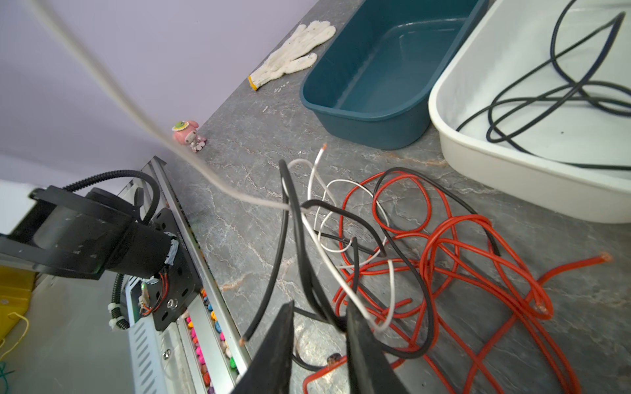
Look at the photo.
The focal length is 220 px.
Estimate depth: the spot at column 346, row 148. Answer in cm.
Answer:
29.2
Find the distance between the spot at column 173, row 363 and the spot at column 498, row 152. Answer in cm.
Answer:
36.4
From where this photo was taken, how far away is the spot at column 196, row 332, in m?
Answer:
0.260
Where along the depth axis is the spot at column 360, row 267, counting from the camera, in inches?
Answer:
8.3
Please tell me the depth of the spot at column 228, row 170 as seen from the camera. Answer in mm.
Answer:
389
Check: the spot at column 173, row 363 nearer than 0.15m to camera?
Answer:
no
